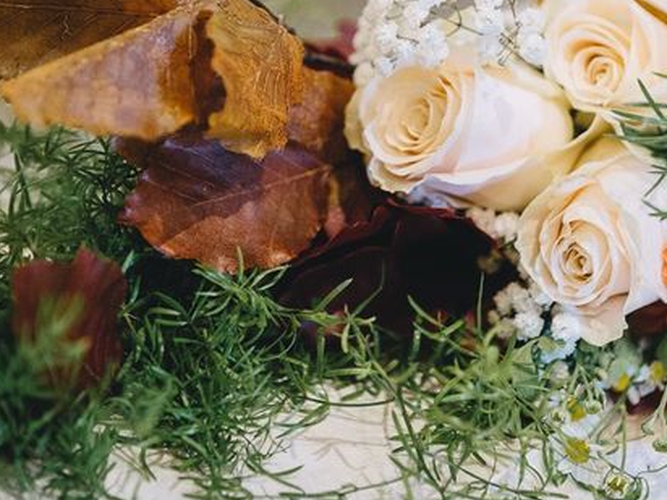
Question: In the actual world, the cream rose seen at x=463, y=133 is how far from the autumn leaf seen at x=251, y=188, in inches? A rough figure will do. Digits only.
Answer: 2

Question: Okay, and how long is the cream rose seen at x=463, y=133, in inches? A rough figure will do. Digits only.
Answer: 2

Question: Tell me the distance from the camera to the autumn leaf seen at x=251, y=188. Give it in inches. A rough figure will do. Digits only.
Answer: 15

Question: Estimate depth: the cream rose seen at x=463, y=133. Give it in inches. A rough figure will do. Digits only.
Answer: 15

